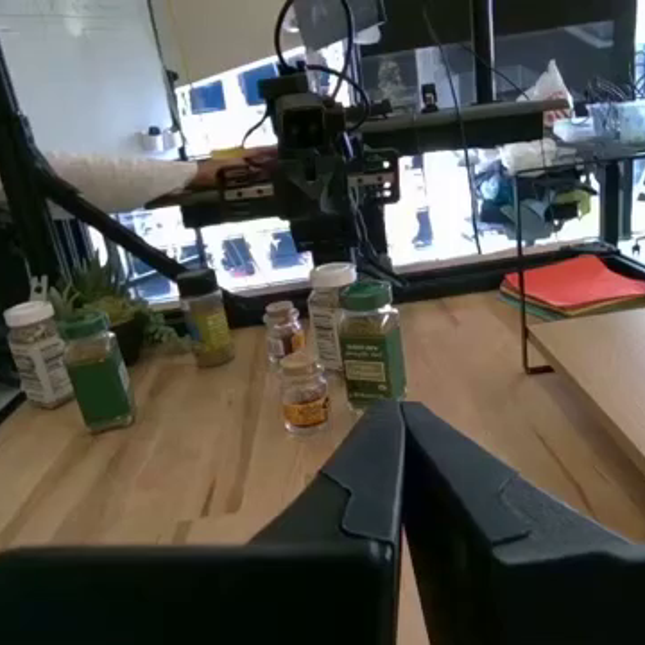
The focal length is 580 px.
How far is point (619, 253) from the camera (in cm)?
76.8
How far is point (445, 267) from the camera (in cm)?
81.1
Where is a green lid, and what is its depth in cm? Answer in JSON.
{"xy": [364, 296], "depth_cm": 48.8}
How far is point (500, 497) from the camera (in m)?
0.068
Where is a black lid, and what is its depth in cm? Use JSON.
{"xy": [197, 283], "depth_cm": 65.3}
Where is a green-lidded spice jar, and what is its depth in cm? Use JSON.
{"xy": [373, 364], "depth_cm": 49.6}
